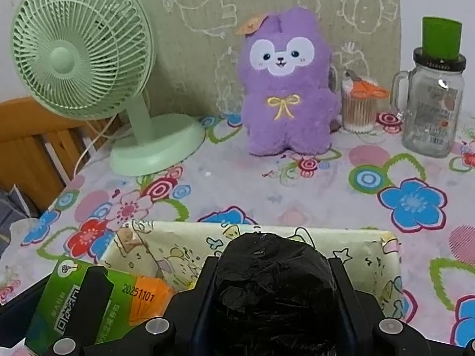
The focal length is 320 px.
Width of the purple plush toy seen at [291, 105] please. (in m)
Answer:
The real-world width of the purple plush toy seen at [291, 105] is close to 0.120 m.
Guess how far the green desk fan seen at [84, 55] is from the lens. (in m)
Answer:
The depth of the green desk fan seen at [84, 55] is 0.292 m.
